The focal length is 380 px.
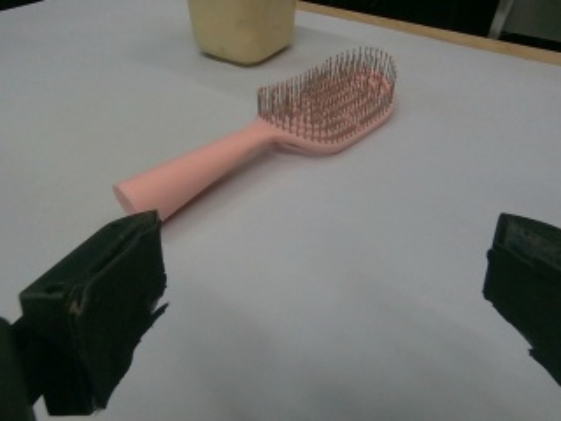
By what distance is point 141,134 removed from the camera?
283 millimetres

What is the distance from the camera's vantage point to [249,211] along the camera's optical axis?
0.727ft

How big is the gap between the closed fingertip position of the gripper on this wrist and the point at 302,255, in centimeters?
8.6

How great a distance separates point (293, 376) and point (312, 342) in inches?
0.65

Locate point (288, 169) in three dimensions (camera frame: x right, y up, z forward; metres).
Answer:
(0.005, 0.027, 0.249)

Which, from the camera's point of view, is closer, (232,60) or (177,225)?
(177,225)

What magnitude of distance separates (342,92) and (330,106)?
0.024 meters

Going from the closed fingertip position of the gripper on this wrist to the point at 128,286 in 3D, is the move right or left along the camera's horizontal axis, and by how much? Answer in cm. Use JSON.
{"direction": "left", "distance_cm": 4.0}

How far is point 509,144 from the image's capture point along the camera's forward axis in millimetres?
265

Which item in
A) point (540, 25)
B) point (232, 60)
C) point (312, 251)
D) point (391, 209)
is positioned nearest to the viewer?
point (312, 251)

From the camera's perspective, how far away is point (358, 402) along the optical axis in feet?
0.472

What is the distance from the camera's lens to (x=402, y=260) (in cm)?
19.3

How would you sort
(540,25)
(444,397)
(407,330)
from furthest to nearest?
(540,25) → (407,330) → (444,397)

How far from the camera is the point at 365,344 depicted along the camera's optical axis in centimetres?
16.0

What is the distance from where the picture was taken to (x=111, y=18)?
0.479 meters

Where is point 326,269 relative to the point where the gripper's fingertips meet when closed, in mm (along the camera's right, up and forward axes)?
(13, -23, 77)

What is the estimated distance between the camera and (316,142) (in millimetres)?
254

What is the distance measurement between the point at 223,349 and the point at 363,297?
68 mm

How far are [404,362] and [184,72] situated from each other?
1.030ft

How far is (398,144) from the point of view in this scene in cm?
26.7

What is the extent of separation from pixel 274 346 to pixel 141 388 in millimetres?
55

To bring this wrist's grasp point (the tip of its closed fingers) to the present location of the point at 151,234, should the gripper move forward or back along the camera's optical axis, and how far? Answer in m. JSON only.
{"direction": "back", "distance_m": 0.029}

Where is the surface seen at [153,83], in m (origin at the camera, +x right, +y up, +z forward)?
(-0.115, 0.115, 0.345)

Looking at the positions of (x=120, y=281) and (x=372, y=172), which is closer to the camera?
(x=120, y=281)

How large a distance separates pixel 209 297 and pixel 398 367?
0.088 m

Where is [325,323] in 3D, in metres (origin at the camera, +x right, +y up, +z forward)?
(0.020, -0.050, 0.168)

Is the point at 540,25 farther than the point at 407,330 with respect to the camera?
Yes
